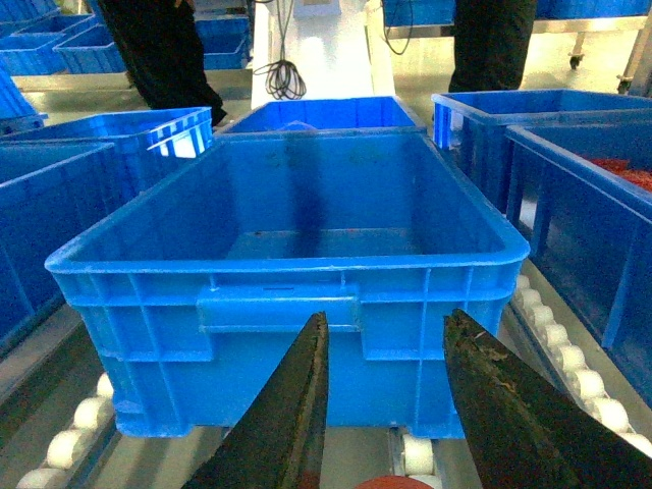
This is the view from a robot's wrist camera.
What's the range from the camera to point <351, 29> in inches? Answer: 52.8 inches.
Give the 3D distance separating point <64, 328> and point <279, 252>. Use inches. Answer: 11.6 inches.
I need to know which of point <559, 343> and point <281, 43> is farther from the camera. Answer: Point <281, 43>.
40 inches: is point <64, 328> farther than that from the camera? Reply YES or NO. Answer: NO.
Answer this for the image: point <456, 271> closer to the camera than point <279, 252>? Reply YES or NO. Answer: YES.
Please tell me the depth of point <537, 465> as seen from the camera. Use inches. Answer: 2.5 inches.
Compute the norm of the vector from point <351, 29> to point <281, 43>. Use inches. Answer: 9.5 inches.
Judging from the image, how far is point <456, 271> from point <537, 465> in inches? Answer: 7.6 inches.
